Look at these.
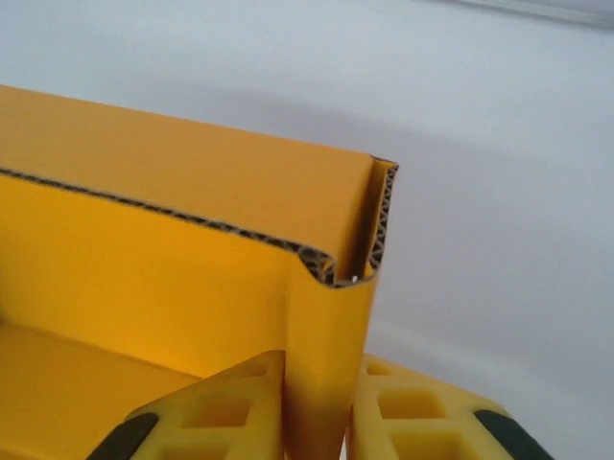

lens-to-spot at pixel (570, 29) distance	0.34 metres.
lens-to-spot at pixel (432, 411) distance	0.07 metres.
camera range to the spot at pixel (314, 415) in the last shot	0.07 metres.
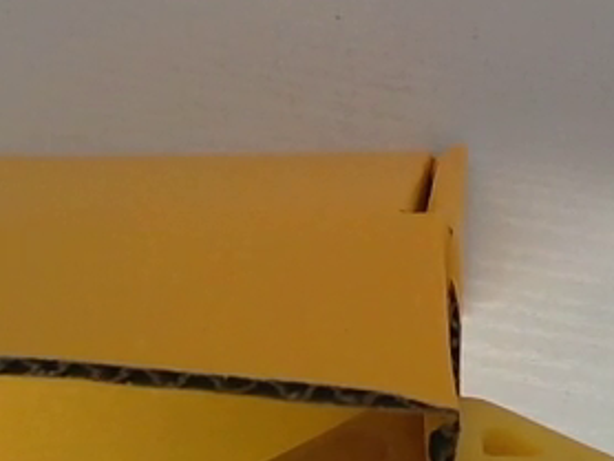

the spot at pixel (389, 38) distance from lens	0.19 metres.
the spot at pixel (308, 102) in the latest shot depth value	0.20 metres.
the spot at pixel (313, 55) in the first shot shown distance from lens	0.35 metres.
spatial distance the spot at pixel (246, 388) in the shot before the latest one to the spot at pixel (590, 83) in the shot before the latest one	0.38 metres.
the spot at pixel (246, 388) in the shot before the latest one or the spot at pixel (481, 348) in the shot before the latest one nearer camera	The spot at pixel (246, 388) in the shot before the latest one.
